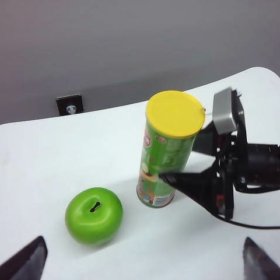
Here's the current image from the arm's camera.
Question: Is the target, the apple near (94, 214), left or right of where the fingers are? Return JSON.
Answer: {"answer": "left"}

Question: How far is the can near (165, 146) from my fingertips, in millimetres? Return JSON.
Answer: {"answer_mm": 211}

